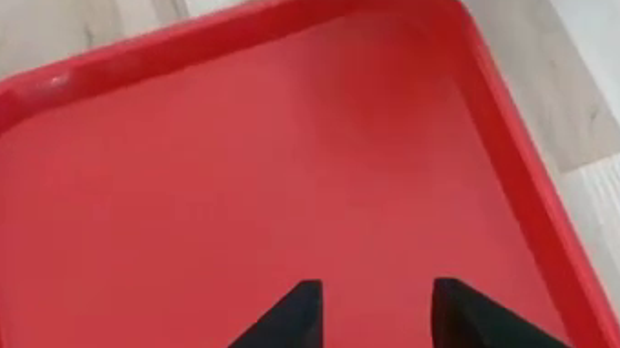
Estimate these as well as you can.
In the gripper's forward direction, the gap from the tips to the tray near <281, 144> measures 26.3 cm.
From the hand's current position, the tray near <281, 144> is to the left.
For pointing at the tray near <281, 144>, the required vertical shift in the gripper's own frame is down.
